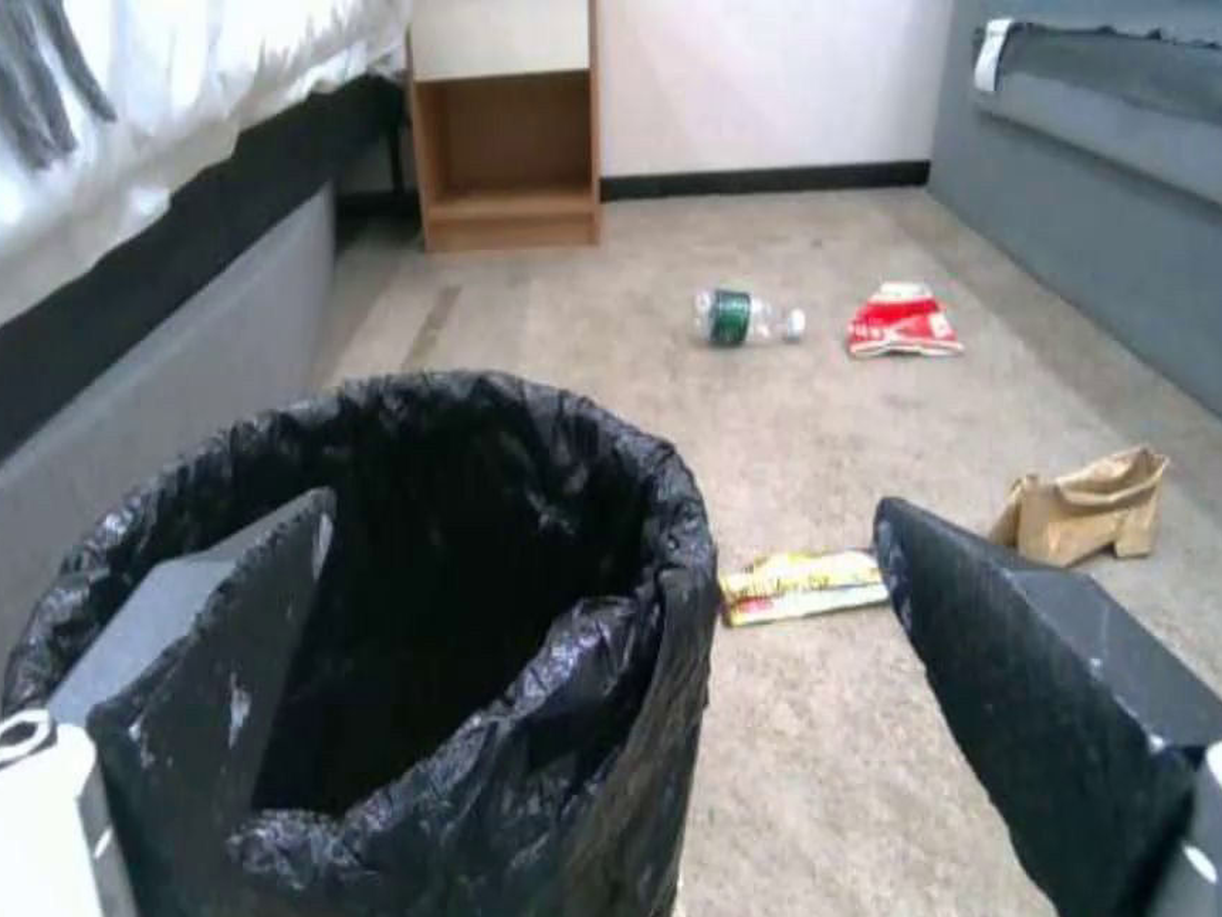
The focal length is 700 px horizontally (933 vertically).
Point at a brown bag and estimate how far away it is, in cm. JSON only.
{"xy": [1100, 506], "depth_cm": 67.8}
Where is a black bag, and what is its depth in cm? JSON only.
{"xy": [461, 789], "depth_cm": 19.7}
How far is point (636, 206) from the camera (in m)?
1.74
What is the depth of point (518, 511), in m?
0.38
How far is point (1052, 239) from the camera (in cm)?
116.7
